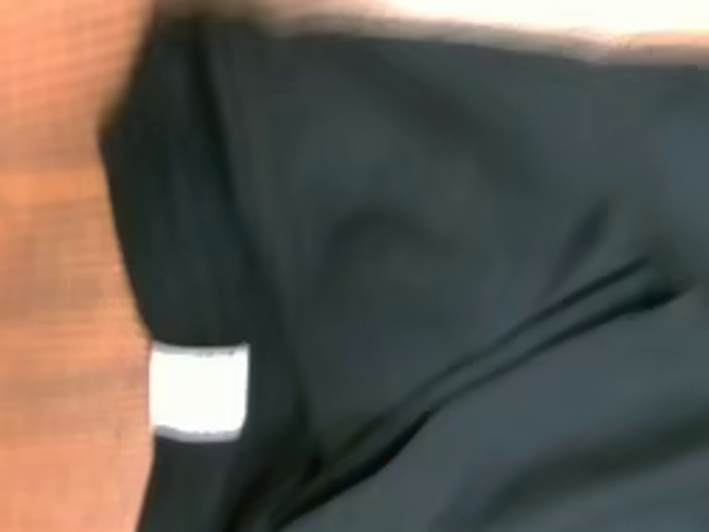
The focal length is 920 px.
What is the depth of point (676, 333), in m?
0.310
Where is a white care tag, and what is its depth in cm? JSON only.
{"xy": [198, 375], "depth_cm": 30.6}
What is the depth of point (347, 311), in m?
0.304
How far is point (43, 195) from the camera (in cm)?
29.6
